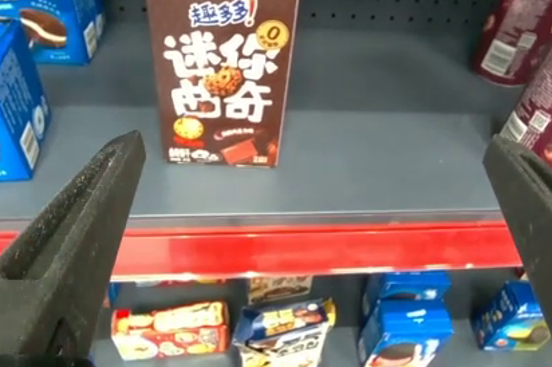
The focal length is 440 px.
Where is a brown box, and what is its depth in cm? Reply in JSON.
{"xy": [221, 0], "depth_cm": 25.9}
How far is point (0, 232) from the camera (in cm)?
29.6
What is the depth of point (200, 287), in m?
0.696
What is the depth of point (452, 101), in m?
0.451
